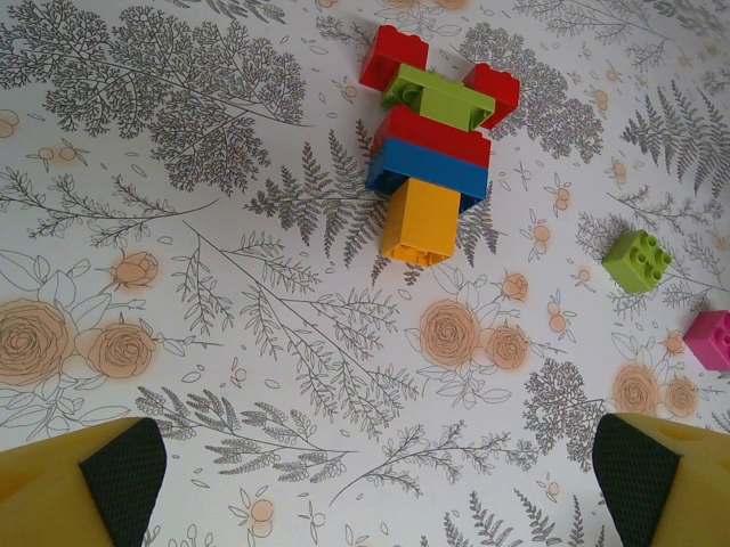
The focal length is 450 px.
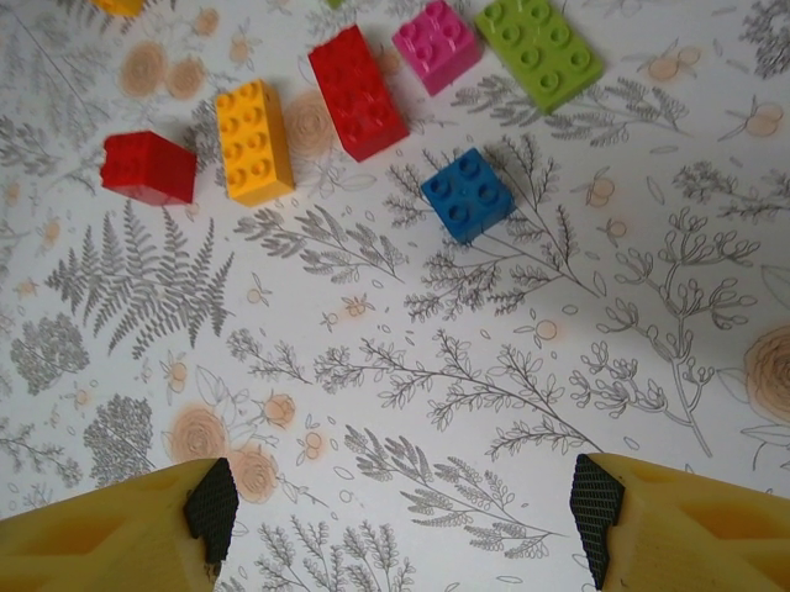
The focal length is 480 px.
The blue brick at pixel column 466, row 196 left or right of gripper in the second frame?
Right
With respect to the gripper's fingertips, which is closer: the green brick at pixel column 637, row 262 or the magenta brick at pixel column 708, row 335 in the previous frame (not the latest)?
The green brick
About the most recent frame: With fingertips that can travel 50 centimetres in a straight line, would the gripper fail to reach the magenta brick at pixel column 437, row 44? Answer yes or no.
No
